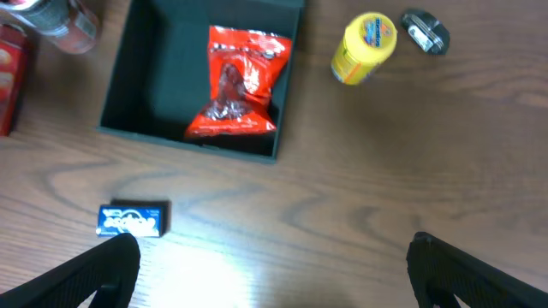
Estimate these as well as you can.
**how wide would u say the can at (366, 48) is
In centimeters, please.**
5.5 cm.

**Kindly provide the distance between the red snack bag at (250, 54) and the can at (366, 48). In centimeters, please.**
13.8 cm.

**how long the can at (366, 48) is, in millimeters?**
93 mm.

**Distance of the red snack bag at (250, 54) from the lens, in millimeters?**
348 mm.

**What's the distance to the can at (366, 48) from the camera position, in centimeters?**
30.0 cm.

